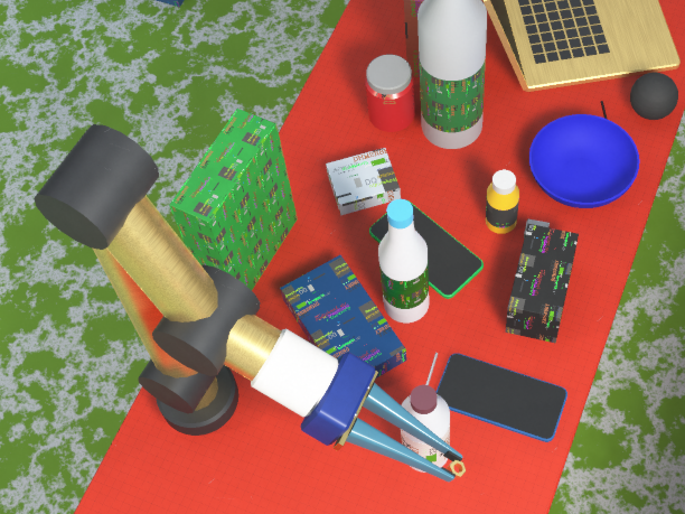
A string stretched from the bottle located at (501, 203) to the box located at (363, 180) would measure 0.20 m.
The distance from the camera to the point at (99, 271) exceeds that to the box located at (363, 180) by 1.01 m.
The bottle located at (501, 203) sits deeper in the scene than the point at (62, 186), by 0.49 m.
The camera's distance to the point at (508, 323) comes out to 1.45 m.
